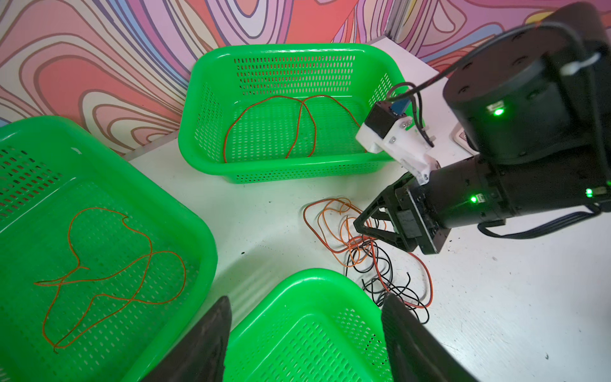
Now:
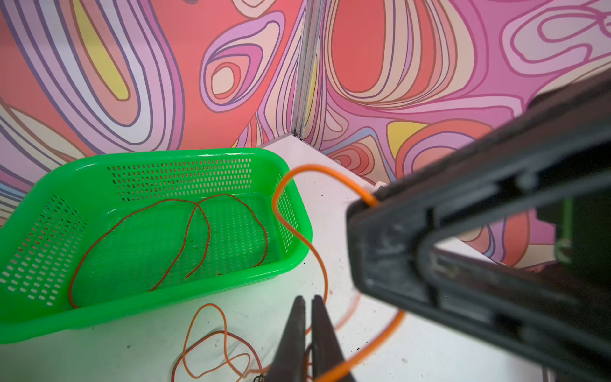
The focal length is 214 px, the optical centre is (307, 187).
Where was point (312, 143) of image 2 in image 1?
[408, 49]
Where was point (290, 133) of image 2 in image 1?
[384, 36]
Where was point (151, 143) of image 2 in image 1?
[264, 37]
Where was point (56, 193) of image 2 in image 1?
[206, 79]
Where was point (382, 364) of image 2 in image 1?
[472, 255]
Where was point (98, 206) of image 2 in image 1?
[228, 96]
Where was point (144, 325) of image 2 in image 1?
[277, 190]
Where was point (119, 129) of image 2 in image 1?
[243, 20]
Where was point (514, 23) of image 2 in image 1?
out of view
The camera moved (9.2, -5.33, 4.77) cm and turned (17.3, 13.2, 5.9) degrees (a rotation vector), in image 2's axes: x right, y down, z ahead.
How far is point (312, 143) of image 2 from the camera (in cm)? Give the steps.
Match in image 1: (408, 49)
Lens distortion: small, but non-square pixels can throw off triangulation
Depth by eye: about 77.1 cm
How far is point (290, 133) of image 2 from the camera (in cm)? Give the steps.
Match in image 1: (384, 36)
Lens distortion: small, but non-square pixels can throw off triangulation
Depth by eye: about 76.9 cm
